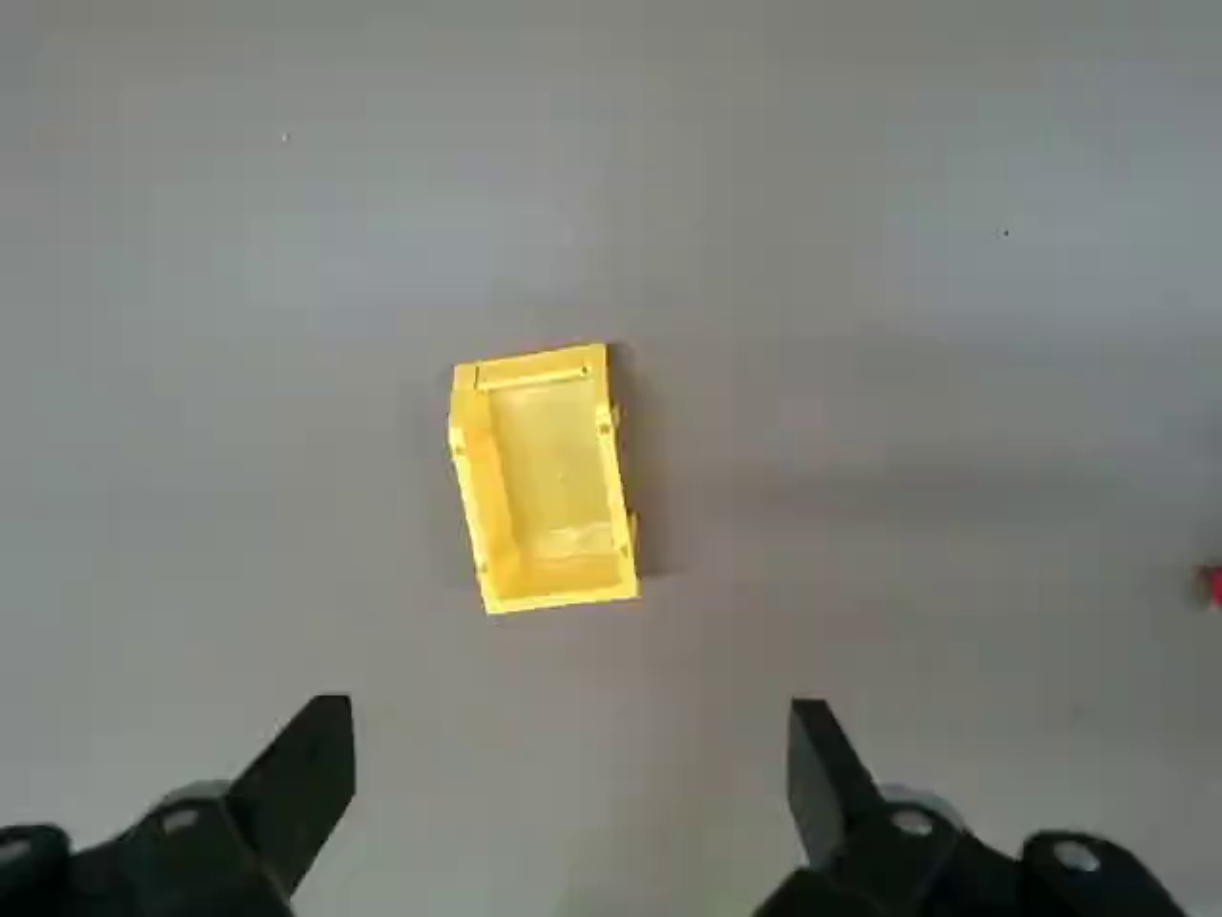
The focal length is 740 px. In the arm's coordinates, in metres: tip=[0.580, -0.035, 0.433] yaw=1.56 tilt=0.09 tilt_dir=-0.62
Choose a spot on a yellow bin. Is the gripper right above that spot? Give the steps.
Yellow bin: pixel (531, 419)
Going straight down, the gripper lands at: (641, 423)
Offset right in the picture ~ -0.085 m
Offset up in the picture ~ 0.005 m
Picture right, in the arm's axes = (cos(yaw), sin(yaw)) = (cos(1.56), sin(1.56)) = (0.011, 1.000)
Picture up, in the arm's axes = (-sin(yaw), cos(yaw)) = (-1.000, 0.011)
Move = offset right * picture right + offset up * picture up = -0.085 * (0.011, 1.000) + 0.005 * (-1.000, 0.011) = (-0.006, -0.085) m
Target = tip + move = (0.580, -0.035) + (-0.006, -0.085) = (0.574, -0.120) m
Length of the move = sqrt((-0.006)**2 + (-0.085)**2) = 0.085 m
Lined up (within 0.02 m)? 0.085 >= 0.02, so no
